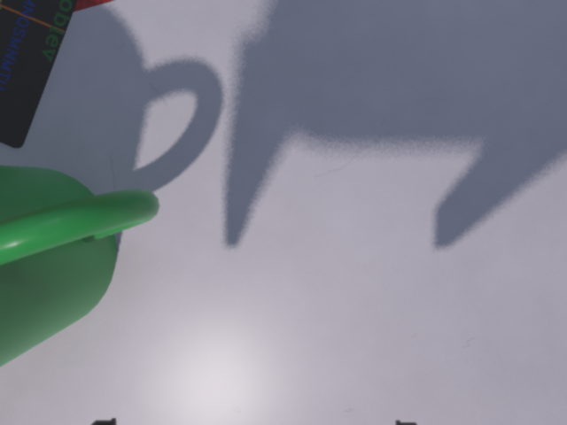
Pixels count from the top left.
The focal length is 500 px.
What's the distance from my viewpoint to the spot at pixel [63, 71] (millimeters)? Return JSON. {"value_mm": 206}
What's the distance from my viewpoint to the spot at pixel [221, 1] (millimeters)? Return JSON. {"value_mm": 201}
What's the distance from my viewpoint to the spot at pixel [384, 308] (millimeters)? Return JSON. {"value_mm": 205}
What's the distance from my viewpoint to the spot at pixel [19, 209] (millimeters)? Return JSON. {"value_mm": 151}
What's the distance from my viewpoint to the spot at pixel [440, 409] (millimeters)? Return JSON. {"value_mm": 206}
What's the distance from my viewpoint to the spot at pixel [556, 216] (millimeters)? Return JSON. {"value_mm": 199}
